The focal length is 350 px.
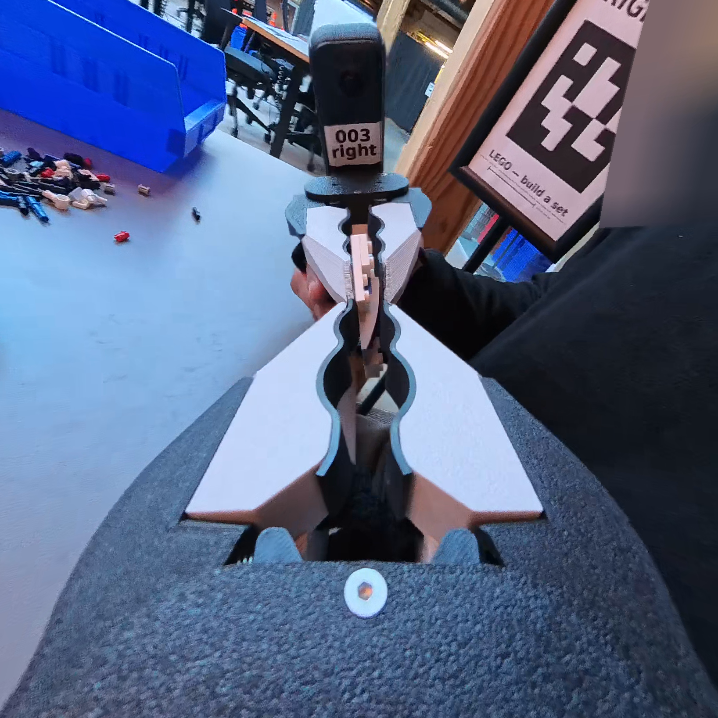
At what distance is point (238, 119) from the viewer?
120.40 inches

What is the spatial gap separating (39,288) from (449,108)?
2.292 feet

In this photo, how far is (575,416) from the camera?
0.665 feet

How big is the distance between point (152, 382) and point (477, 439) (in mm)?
191

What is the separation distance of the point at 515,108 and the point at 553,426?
0.526 meters

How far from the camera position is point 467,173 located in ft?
1.904

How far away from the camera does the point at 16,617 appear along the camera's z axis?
12.6 cm

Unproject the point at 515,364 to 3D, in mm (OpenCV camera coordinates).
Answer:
(119, 3, 262)

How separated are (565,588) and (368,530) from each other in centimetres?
15.5

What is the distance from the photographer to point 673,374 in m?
0.166

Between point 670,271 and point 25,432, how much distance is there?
0.331 m

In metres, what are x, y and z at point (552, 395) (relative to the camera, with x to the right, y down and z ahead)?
(0.125, 0.023, 0.222)

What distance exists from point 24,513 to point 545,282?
1.361 feet

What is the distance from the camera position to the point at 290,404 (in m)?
0.088

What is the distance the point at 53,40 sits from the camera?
292 mm

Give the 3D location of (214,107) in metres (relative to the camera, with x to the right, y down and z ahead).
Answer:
(-0.178, -0.316, 0.440)

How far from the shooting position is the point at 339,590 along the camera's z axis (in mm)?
51

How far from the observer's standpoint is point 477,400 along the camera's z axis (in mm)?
88
